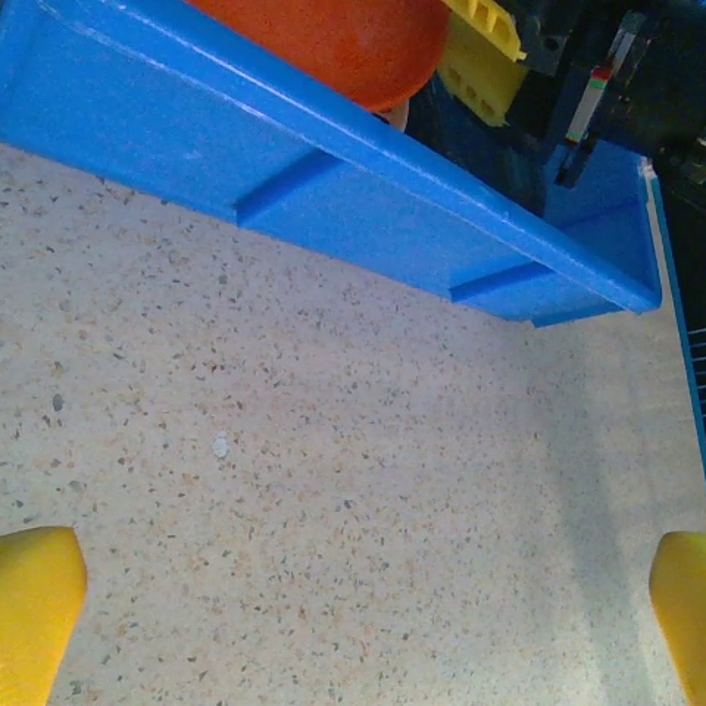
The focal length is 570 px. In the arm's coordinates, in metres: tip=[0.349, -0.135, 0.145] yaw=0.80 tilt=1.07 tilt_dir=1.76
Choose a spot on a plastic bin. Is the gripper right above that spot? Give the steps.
Plastic bin: at (143, 94)
Going straight down, the gripper lands at: (68, 551)
Gap right in the picture ≈ -0.024 m, after correcting for the viewing angle (in raw pixels, the point is right of the landing spot)
Gap up in the picture ≈ 0.123 m
Picture right, in the arm's axes = (cos(yaw), sin(yaw)) = (cos(0.80), sin(0.80)) = (0.697, 0.717)
Picture up, in the arm's axes = (-sin(yaw), cos(yaw)) = (-0.717, 0.697)
Move = gap right × picture right + gap up × picture up = -0.024 × (0.697, 0.717) + 0.123 × (-0.717, 0.697) = (-0.105, 0.069) m
New position = tip + move = (0.349, -0.135) + (-0.105, 0.069) = (0.244, -0.066) m
Length of the move = √((-0.105)² + 0.069²) = 0.126 m
Lined up (within 0.02 m)? 0.126 ≥ 0.02, so no
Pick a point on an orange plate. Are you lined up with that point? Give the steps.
Orange plate: at (375, 50)
Going straight down, the gripper lands at: (68, 551)
Gap right in the picture ≈ 0.082 m
Gap up in the picture ≈ 0.224 m
Picture right, in the arm's axes = (cos(yaw), sin(yaw)) = (cos(0.80), sin(0.80)) = (0.697, 0.717)
Picture up, in the arm's axes = (-sin(yaw), cos(yaw)) = (-0.717, 0.697)
Move = gap right × picture right + gap up × picture up = 0.082 × (0.697, 0.717) + 0.224 × (-0.717, 0.697) = (-0.103, 0.215) m
New position = tip + move = (0.349, -0.135) + (-0.103, 0.215) = (0.246, 0.080) m
Length of the move = √((-0.103)² + 0.215²) = 0.238 m
Lined up (within 0.02 m)? 0.238 ≥ 0.02, so no
